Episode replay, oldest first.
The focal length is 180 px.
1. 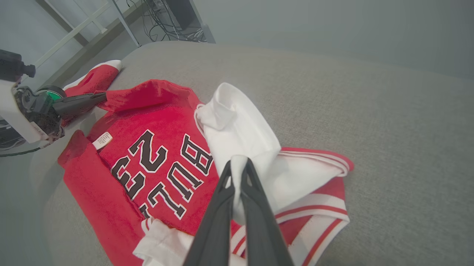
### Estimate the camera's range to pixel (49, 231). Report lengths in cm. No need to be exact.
26cm

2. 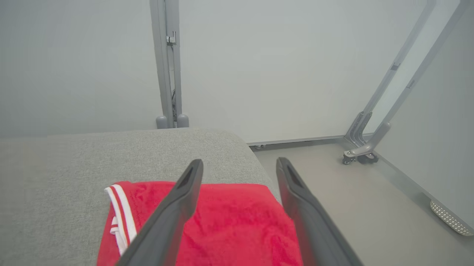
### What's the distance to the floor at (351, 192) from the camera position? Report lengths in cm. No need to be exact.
84cm

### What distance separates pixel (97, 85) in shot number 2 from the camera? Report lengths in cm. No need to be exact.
53cm

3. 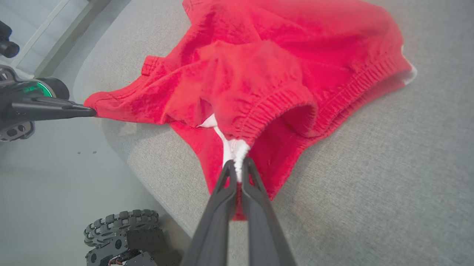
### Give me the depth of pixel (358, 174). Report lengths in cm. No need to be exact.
13cm

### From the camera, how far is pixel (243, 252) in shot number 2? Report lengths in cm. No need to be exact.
19cm

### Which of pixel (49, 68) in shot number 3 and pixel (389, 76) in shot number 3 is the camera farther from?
pixel (49, 68) in shot number 3

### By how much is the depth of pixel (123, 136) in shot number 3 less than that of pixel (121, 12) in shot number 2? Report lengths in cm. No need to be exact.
18cm

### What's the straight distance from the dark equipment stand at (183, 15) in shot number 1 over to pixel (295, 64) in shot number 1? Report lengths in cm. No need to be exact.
127cm

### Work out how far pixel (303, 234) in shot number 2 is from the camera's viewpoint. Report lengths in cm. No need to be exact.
7cm

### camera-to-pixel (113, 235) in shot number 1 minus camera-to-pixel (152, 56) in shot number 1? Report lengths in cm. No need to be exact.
-27cm

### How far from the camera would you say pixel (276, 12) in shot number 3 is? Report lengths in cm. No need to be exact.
18cm

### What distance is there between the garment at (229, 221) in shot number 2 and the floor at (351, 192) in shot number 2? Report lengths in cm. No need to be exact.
85cm

